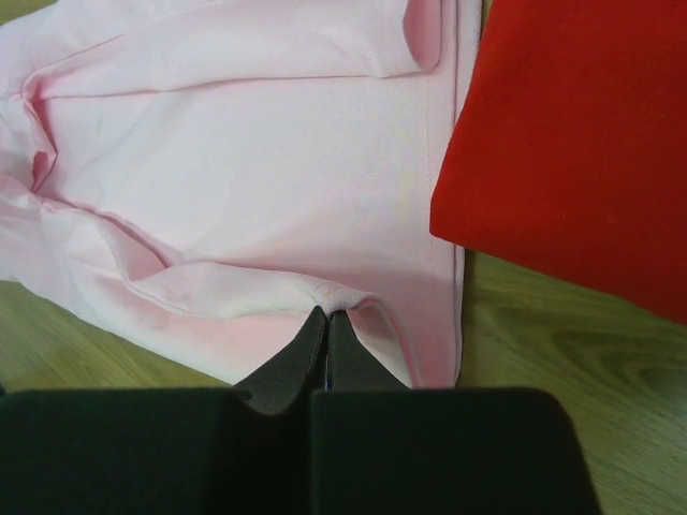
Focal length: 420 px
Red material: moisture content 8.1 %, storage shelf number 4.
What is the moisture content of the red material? 8.1 %
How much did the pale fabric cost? Can't tell from the photo.
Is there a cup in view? No, there is no cup in view.
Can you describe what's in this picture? A dark gripper is pinching a fold of pale pink cloth lying on a wood-grain surface, with a piece of red material to the right.
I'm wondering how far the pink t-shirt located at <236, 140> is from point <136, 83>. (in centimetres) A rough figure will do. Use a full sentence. The direct distance between point <136, 83> and the pink t-shirt located at <236, 140> works out to 10 centimetres.
